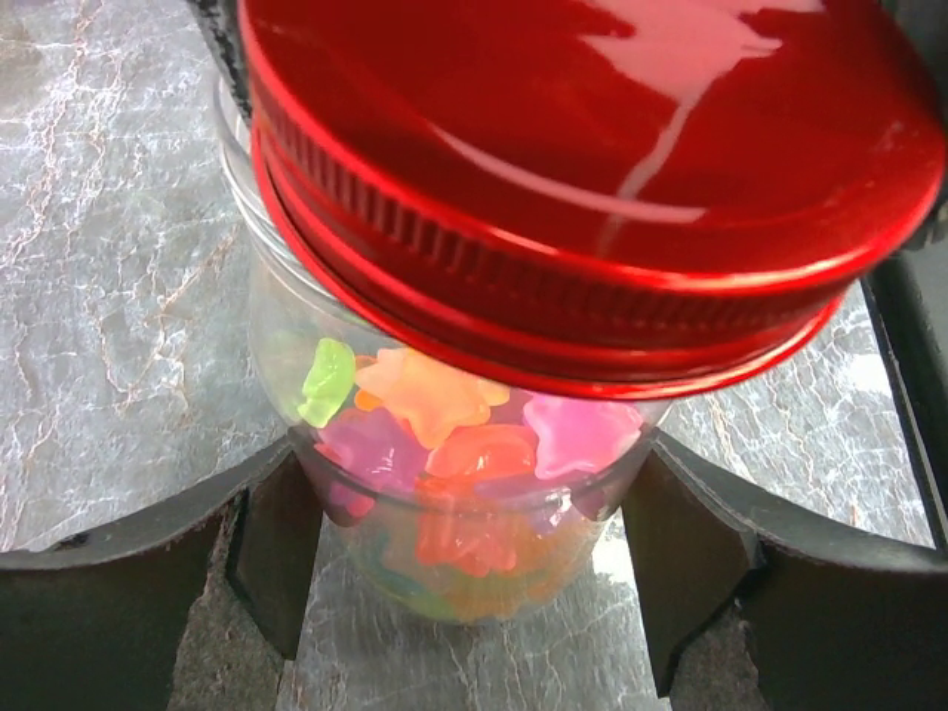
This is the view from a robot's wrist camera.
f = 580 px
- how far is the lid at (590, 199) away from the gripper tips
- 11.0 centimetres
